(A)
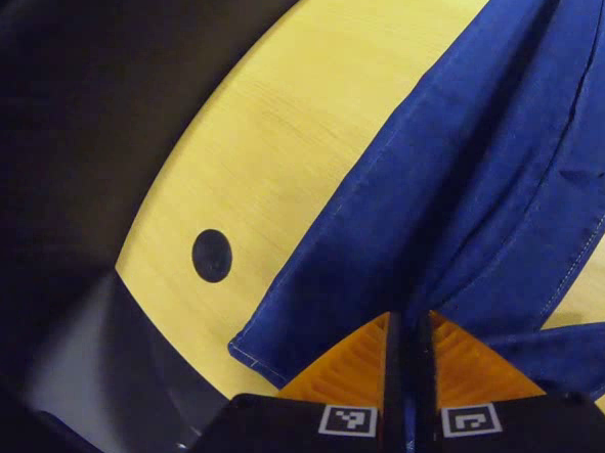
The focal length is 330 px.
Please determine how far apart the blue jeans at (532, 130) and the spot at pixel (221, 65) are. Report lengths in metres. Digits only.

0.302

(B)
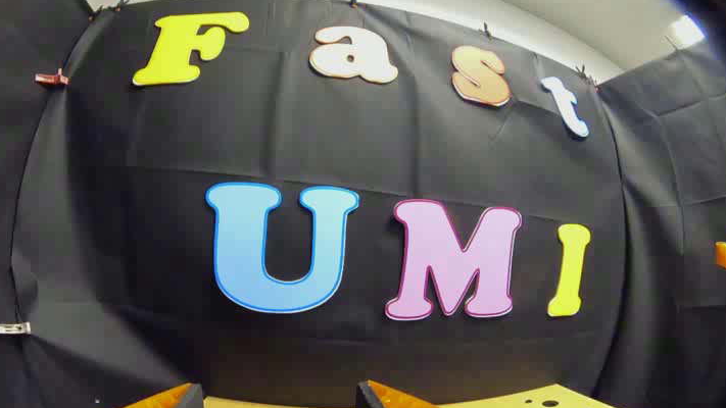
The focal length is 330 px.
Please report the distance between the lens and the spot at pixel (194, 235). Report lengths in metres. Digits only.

0.672

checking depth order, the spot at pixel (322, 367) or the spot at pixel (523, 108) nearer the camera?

spot at pixel (322, 367)

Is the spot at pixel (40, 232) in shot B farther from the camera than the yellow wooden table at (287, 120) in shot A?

yes

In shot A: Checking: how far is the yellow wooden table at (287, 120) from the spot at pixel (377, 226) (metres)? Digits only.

0.147

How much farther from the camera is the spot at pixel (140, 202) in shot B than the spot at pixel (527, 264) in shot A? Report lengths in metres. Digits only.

0.478

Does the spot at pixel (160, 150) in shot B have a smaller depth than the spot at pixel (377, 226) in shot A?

no

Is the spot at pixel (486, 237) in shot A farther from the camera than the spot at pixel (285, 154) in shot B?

no

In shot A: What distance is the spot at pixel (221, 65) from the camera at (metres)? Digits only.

0.300

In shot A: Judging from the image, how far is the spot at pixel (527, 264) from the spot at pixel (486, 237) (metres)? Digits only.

0.036

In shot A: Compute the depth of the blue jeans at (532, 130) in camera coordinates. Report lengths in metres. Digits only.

0.176

